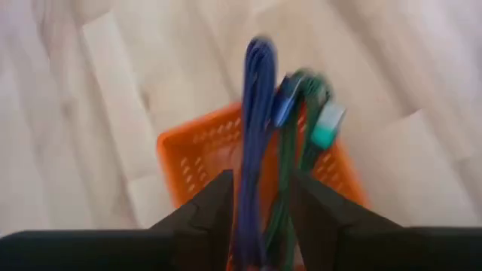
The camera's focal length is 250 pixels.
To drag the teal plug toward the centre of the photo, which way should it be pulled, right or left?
Left
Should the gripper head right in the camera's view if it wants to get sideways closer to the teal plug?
Yes
